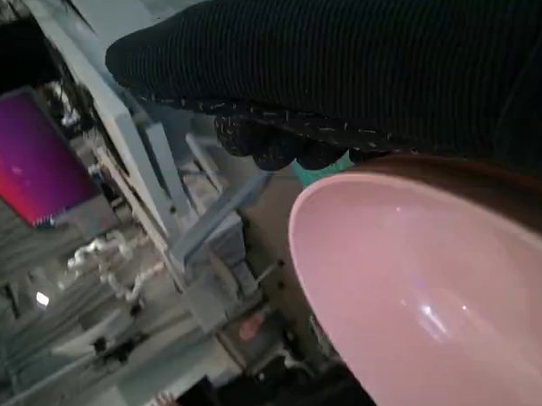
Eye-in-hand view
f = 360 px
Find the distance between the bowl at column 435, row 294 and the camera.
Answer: 16 centimetres or so.
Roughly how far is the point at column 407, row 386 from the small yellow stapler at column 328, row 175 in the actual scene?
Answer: I'd need a view that shows the small yellow stapler, and this one doesn't.
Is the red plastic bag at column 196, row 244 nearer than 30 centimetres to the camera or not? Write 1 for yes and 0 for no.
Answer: I don't see a red plastic bag.
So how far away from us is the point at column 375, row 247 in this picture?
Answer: 15 centimetres or so.
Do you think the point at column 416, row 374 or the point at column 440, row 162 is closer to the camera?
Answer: Should be the point at column 440, row 162.
